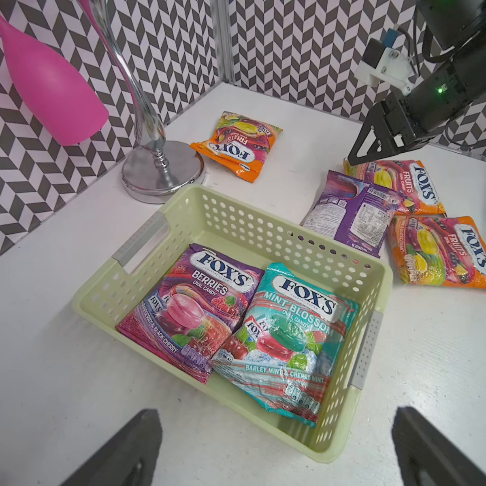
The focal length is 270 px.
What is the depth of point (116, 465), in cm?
6.9
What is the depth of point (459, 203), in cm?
48.9
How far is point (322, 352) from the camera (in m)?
0.330
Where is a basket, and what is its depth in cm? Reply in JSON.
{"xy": [201, 216], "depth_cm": 43.5}
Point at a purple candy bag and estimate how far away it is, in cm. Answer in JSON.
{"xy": [355, 208], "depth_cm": 45.3}
